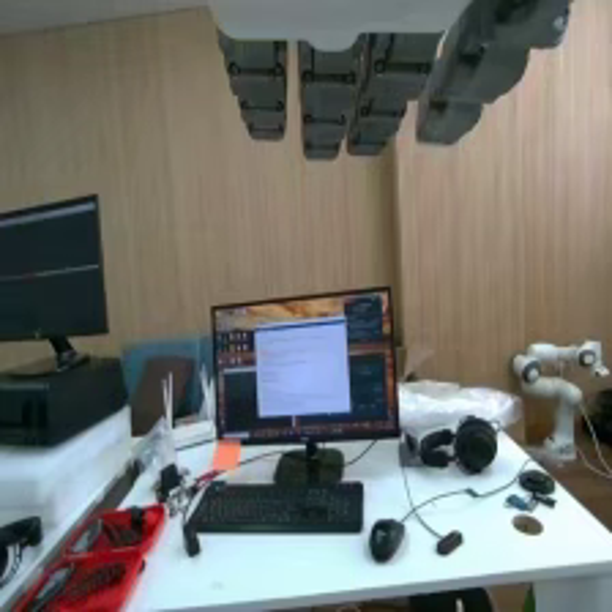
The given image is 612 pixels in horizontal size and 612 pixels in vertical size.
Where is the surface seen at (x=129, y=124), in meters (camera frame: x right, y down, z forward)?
(-1.260, -0.951, 2.600)

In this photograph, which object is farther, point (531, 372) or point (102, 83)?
point (102, 83)

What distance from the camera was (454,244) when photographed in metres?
2.448

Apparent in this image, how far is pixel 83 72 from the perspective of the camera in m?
2.589

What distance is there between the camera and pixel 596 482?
228.7 centimetres

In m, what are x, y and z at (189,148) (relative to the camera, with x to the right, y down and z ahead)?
(-0.837, -0.819, 2.602)

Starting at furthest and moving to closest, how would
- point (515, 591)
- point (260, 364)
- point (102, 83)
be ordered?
point (102, 83)
point (515, 591)
point (260, 364)

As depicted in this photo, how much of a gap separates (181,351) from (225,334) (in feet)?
5.368

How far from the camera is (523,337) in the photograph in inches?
98.36

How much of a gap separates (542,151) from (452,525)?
2.304 m

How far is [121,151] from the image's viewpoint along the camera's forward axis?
8.563 ft

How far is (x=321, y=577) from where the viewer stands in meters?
0.741

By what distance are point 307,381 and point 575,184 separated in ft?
7.756

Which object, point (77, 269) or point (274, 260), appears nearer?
point (77, 269)

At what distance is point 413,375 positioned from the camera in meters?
2.405

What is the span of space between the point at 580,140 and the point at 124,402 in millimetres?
2879

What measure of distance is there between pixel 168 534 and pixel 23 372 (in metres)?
0.651

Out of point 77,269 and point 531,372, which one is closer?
point 77,269

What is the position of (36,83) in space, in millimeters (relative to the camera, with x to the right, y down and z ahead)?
(-1908, -1166, 2595)

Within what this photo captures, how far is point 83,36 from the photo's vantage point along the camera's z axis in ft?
8.459

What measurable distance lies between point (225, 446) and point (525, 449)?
2.256 metres

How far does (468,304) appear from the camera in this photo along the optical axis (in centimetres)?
247.1

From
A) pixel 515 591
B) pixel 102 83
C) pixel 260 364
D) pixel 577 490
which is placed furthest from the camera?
pixel 102 83
